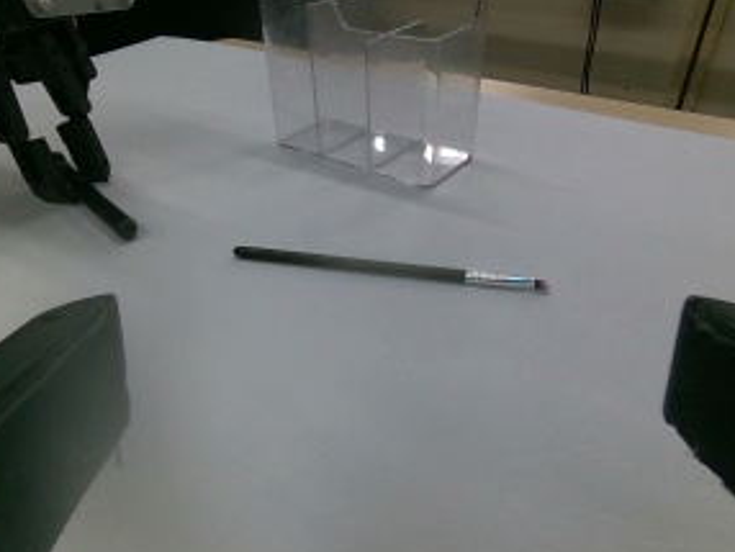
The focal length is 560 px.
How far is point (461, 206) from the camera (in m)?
0.312
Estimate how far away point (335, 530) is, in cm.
16.3
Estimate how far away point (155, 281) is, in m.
0.269
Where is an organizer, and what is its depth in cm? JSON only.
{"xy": [373, 39], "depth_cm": 29.7}
